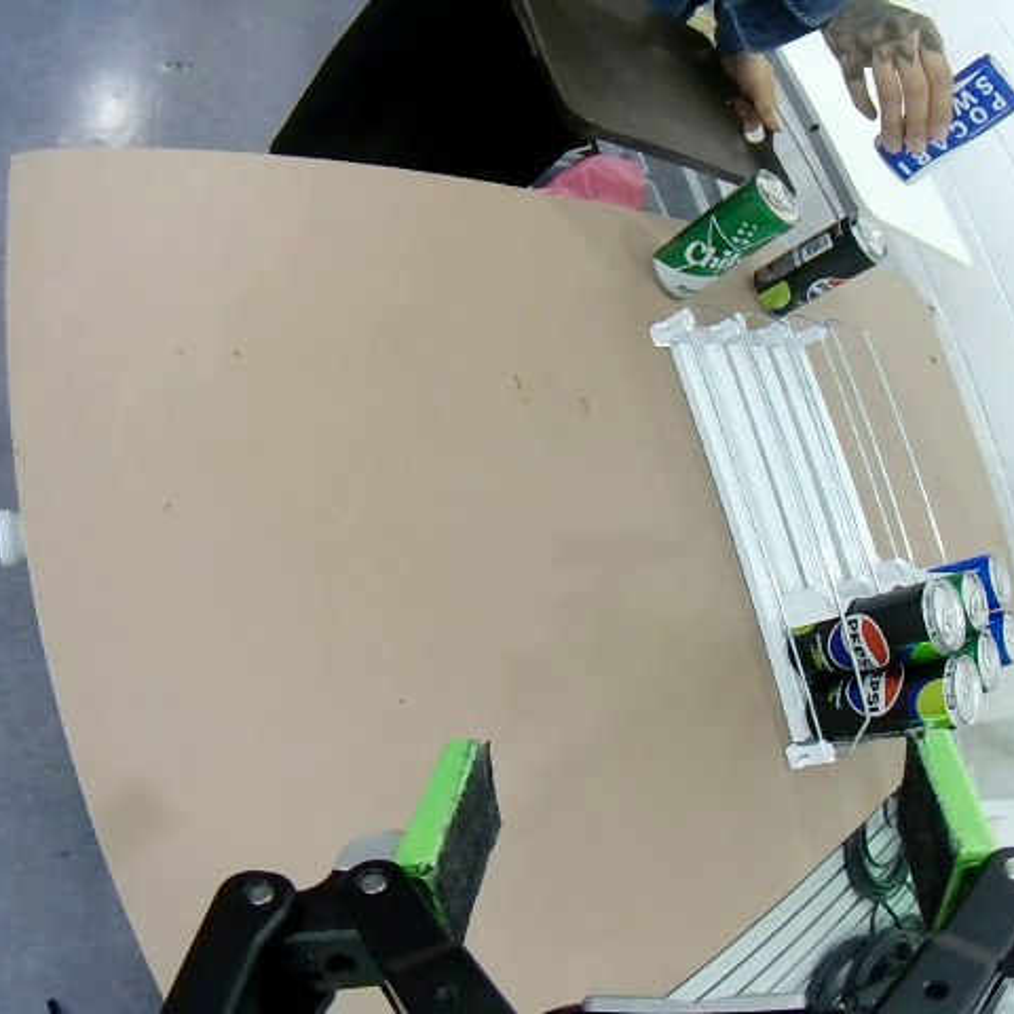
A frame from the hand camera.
To hold on to the can at (757, 212) with a single half-width crop, which side should I cut away, right or left?
Answer:
left
Pushing the can at (757, 212) from its right side in the image, would it travel toward the edge or the middle of the photo?
Answer:
the middle
Should a rope on the rack at (765, 417) be pulled leftwards to centre it in the frame?
Answer:
yes
